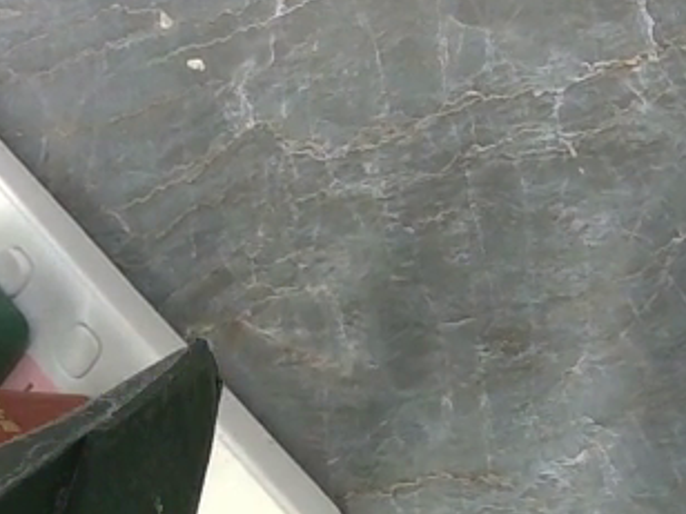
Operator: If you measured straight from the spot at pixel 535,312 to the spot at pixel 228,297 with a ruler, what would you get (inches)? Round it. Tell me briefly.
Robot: That's roughly 4 inches.
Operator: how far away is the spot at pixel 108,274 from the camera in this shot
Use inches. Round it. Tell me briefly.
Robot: Roughly 13 inches.
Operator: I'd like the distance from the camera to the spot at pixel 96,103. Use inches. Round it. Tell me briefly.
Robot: Roughly 14 inches.
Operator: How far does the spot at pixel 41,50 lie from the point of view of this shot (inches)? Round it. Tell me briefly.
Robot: That's 15 inches.
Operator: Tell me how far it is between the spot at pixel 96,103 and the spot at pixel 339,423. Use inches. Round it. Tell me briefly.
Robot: Best guess: 6 inches.
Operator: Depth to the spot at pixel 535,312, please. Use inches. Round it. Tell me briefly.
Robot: 11 inches, roughly.
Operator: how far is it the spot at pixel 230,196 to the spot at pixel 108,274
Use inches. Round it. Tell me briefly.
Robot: Best guess: 2 inches.
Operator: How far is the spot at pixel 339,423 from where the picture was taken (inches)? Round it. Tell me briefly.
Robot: About 11 inches from the camera.
